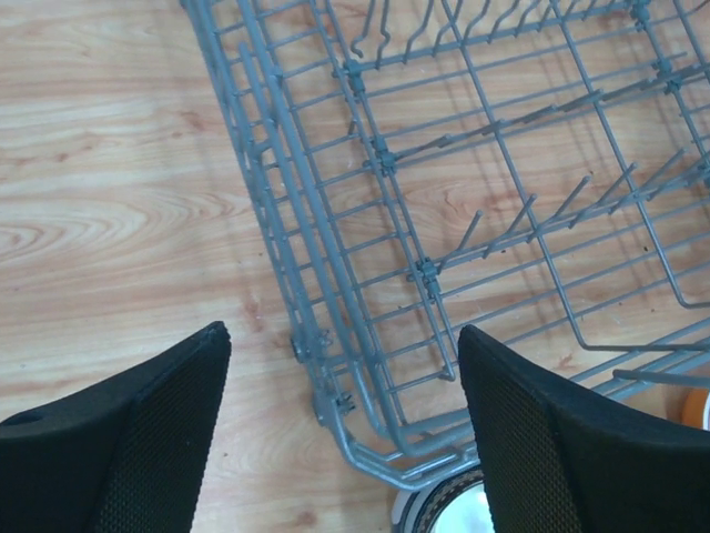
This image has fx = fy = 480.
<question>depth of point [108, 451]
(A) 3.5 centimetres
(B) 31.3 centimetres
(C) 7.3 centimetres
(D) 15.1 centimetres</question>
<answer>(C)</answer>
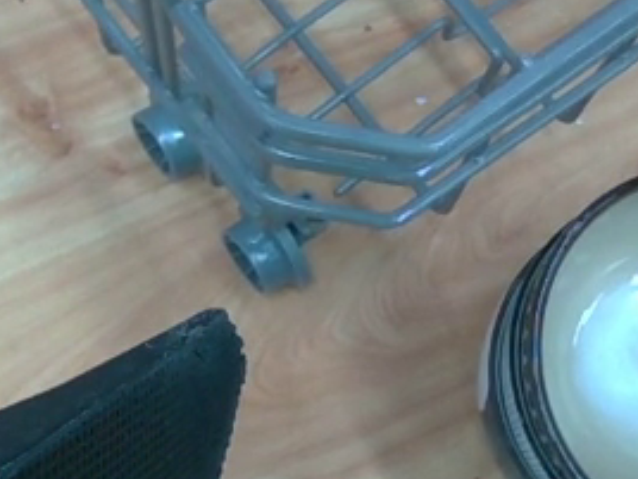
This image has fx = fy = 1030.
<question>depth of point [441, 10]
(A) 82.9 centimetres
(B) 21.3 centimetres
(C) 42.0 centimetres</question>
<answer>(C)</answer>
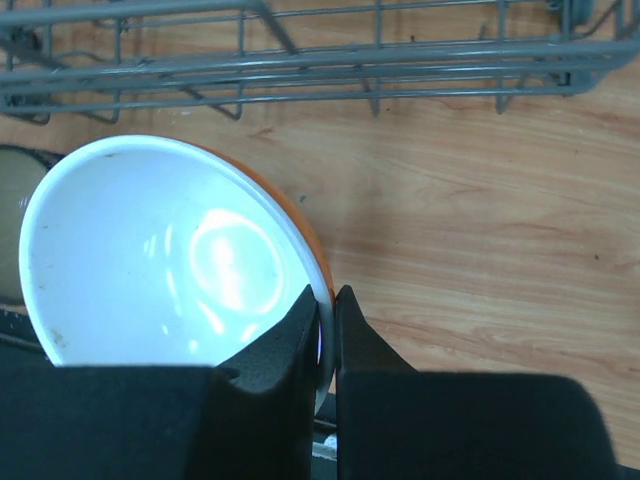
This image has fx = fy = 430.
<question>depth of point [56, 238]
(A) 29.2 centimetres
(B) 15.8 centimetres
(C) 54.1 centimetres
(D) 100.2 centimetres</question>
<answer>(B)</answer>
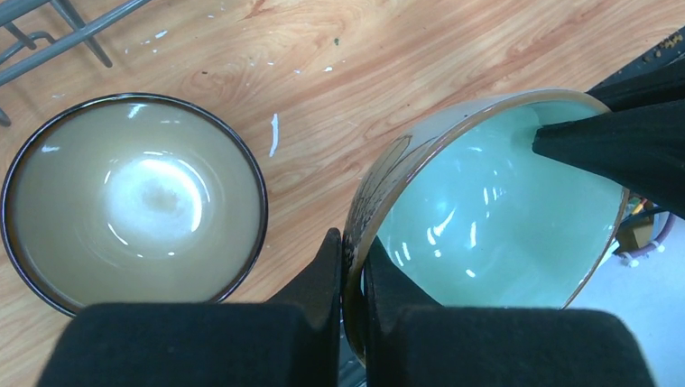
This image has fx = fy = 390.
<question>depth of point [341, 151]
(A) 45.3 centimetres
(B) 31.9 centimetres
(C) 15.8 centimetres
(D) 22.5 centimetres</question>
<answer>(B)</answer>
